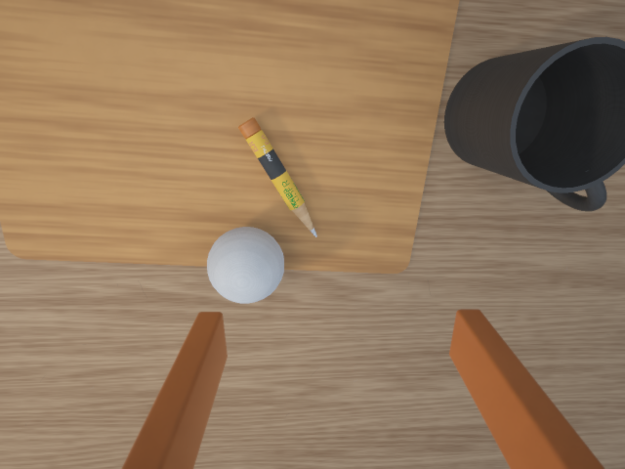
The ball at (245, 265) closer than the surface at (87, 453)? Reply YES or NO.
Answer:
YES
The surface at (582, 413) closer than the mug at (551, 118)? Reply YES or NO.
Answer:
NO
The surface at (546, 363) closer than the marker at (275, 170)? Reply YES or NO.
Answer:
NO
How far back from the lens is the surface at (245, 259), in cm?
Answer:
24.0
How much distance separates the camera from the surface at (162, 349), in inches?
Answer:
12.7
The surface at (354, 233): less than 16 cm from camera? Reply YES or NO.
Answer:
NO
